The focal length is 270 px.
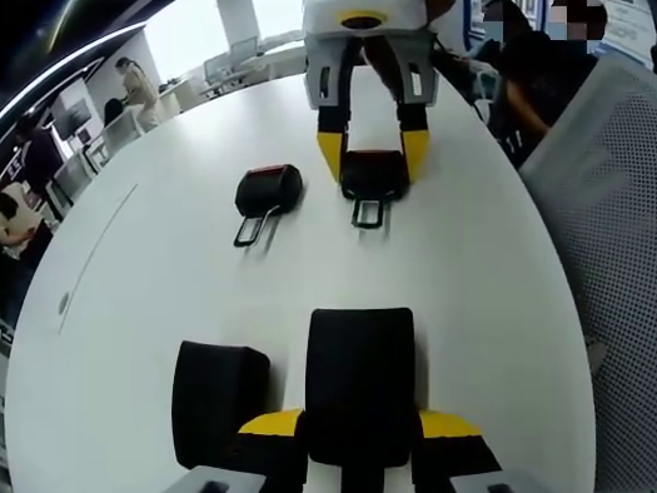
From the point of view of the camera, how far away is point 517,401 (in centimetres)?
10.0

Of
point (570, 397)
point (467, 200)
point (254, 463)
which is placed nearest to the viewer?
point (254, 463)

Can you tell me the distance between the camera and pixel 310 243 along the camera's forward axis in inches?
7.75

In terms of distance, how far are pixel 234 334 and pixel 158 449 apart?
4.23 inches

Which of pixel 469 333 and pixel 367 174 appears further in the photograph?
pixel 367 174

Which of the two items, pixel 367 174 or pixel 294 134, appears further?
pixel 294 134

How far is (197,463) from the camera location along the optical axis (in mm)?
91

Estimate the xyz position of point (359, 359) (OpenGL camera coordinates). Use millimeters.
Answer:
(13, -48, -105)

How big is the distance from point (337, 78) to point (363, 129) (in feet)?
0.388

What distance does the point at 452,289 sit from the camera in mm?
152

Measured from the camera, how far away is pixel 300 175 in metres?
0.257

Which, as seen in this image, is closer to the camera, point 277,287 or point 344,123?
point 277,287

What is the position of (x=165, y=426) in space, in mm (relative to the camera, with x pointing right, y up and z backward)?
(-117, -115, -126)

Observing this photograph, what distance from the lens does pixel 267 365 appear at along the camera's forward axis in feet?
0.451

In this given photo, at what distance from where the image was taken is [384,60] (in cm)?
18.6

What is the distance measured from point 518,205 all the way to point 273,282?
0.695 ft

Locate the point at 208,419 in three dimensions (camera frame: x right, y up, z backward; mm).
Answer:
(-63, -82, -101)

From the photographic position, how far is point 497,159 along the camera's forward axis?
0.233 meters

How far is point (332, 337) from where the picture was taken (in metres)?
0.114

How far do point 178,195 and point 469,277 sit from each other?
32.7 centimetres

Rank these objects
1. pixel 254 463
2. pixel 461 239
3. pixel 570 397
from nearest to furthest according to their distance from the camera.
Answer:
pixel 254 463 < pixel 570 397 < pixel 461 239

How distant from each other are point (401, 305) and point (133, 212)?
0.380m

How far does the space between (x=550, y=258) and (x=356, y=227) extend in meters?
0.154
